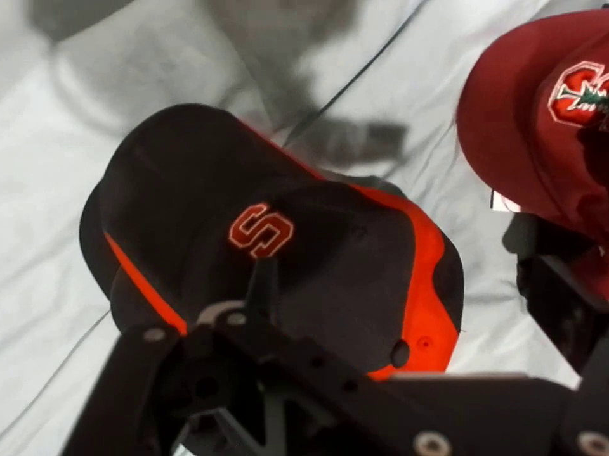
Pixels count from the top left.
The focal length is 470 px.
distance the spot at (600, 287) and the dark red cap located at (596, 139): Approximately 9.0 cm.
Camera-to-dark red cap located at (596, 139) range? Approximately 27.1 cm.
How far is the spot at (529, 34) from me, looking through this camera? Approximately 32.0 cm.
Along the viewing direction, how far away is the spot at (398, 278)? Approximately 26.7 cm.
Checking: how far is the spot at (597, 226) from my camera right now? Approximately 26.4 cm.
